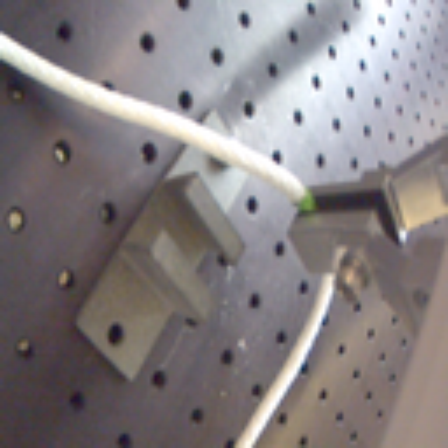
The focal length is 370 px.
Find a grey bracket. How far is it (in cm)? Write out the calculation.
Location: (152, 278)
Opposite edges: (121, 250), (210, 306)
Apparent span = √((210 - 121)² + (306 - 250)²) = 105 px
Actual span ≈ 3.8 cm
Distance from the camera = focal length · actual span / apparent span = 370 · 3.8 / 105 = 13.4 cm
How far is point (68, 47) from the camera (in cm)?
12.4
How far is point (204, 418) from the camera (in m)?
0.162
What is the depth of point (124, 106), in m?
0.118
